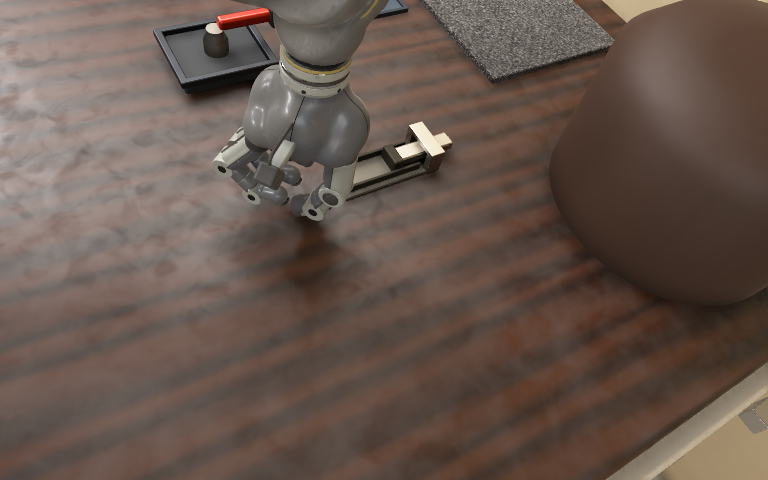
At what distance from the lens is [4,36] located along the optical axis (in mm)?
725

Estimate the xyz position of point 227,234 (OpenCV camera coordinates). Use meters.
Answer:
(-0.171, -0.006, 0.621)

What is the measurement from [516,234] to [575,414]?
0.219 metres

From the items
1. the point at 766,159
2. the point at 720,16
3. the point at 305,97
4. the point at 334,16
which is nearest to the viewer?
the point at 334,16

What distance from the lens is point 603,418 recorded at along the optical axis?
57.8cm

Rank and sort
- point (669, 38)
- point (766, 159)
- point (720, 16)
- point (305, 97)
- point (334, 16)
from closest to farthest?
point (334, 16), point (305, 97), point (766, 159), point (669, 38), point (720, 16)

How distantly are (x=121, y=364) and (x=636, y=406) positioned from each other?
1.685ft

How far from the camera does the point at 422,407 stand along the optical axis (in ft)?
1.812

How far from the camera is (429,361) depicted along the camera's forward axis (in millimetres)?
580

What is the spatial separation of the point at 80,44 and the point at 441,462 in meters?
0.678

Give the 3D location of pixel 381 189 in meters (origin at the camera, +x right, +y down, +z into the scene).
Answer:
(-0.003, -0.062, 0.693)

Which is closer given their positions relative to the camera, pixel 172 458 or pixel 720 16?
pixel 172 458

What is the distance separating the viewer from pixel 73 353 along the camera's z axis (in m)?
0.524

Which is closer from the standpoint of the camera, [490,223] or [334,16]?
[334,16]

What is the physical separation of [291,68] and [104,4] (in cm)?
50.0

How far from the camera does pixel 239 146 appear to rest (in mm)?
535

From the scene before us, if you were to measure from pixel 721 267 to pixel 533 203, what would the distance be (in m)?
0.220

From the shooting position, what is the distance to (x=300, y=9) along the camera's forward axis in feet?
1.271

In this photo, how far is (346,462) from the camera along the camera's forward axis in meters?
0.512

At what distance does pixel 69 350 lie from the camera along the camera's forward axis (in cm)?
52.4

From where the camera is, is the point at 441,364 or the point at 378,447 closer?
the point at 378,447

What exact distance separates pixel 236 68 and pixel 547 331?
0.499 metres

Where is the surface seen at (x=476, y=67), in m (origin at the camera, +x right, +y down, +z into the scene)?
(0.139, -0.260, 0.855)
